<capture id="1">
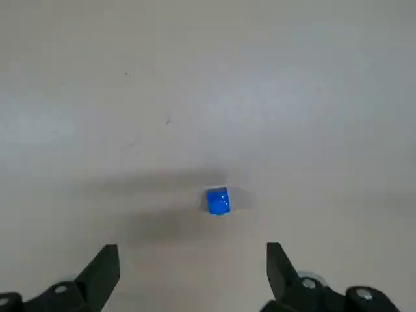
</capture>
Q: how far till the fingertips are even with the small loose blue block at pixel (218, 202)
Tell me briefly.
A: Close to 198mm.
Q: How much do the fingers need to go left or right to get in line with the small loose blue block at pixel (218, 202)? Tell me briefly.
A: Approximately 22mm right.
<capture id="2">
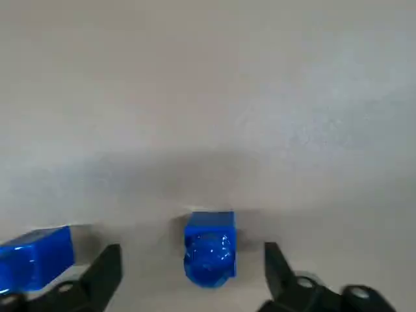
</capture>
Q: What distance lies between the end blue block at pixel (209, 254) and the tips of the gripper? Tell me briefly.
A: 17mm from the fingertips.
